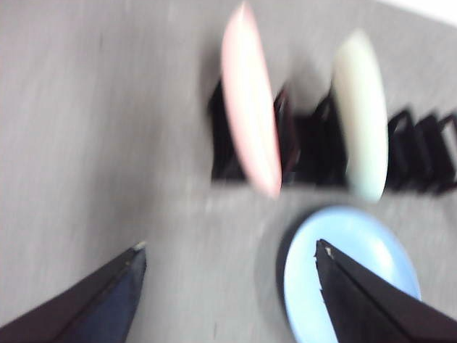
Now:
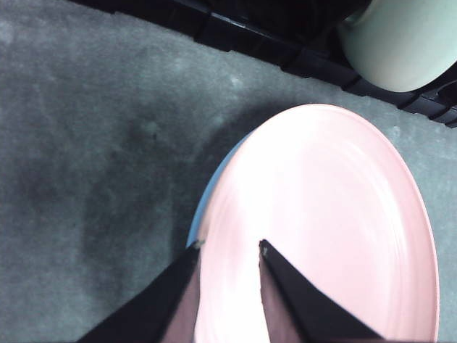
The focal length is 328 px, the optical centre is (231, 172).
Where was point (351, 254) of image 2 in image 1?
hidden
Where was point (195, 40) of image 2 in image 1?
hidden
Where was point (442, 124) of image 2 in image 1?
[429, 195]
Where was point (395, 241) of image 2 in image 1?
[396, 272]
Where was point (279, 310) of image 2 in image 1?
on the gripper
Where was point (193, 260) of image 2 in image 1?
on the gripper
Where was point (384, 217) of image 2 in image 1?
[386, 259]
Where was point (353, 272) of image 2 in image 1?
hidden
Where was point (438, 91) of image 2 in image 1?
[412, 181]
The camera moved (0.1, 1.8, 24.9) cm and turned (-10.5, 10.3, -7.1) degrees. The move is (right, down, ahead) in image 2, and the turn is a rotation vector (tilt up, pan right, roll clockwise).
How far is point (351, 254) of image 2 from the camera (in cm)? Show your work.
In image 1: hidden, so can't triangulate
Depth by eye ~ 23.4 cm
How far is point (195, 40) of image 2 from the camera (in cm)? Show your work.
In image 1: hidden, so can't triangulate
Depth by eye ~ 19.9 cm
